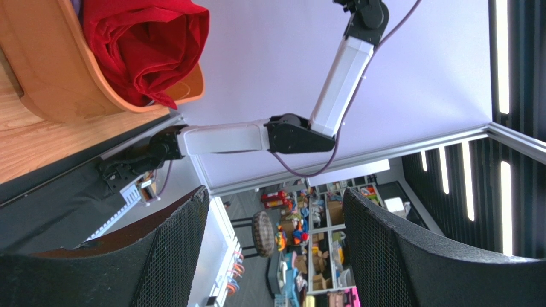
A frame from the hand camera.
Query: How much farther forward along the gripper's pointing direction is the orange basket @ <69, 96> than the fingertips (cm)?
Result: 25.2 cm
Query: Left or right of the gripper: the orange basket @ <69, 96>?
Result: left
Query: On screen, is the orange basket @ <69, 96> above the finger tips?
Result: yes
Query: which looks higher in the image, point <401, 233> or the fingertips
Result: the fingertips
